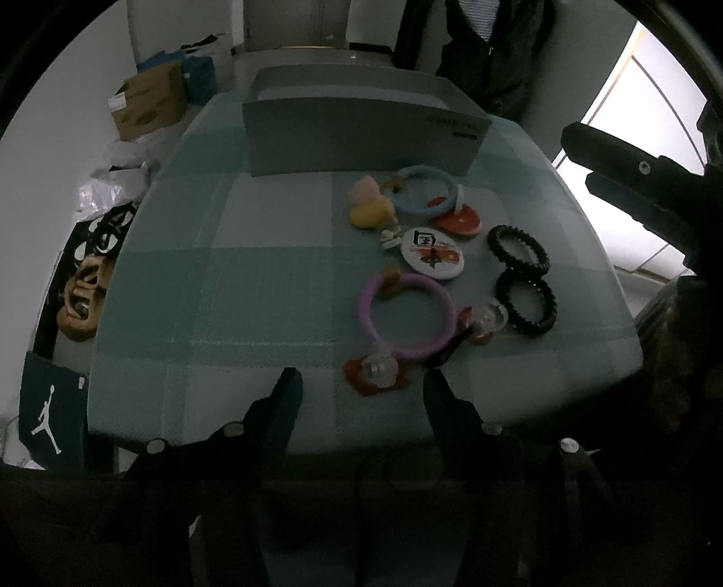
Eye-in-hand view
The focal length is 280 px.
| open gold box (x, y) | Not found. |
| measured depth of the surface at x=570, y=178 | 0.387 m. |
